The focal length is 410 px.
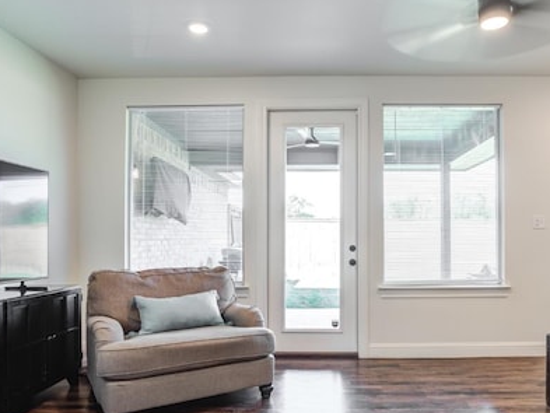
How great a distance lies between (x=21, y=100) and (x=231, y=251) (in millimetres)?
1900

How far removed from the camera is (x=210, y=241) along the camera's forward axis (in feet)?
12.3

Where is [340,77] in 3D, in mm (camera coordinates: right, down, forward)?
(597, -1125, 3668)

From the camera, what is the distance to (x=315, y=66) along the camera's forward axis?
3483 mm

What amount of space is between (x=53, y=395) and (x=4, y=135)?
1.79 metres

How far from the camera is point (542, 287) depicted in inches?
130

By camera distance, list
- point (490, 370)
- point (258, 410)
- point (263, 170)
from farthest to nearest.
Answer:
1. point (263, 170)
2. point (490, 370)
3. point (258, 410)

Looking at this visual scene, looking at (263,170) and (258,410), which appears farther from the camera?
(263,170)

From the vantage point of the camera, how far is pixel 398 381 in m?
2.80

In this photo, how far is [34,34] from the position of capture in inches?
124

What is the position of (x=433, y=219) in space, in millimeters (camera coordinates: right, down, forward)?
(1424, 115, 3542)

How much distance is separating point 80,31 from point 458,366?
3731mm

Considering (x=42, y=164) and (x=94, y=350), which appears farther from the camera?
(x=42, y=164)

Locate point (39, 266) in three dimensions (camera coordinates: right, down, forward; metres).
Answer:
(-1.56, 0.42, 2.94)

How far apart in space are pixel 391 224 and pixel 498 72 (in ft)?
5.20

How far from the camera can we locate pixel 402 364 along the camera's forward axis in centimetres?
320

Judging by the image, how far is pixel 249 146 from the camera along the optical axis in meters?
3.73

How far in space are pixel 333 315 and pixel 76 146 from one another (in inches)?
107

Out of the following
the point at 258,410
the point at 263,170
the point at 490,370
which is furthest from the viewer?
the point at 263,170

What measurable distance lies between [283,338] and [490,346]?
1809mm

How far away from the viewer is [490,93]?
11.5 feet

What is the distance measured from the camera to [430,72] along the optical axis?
348 cm

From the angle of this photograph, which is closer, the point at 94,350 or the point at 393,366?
the point at 94,350
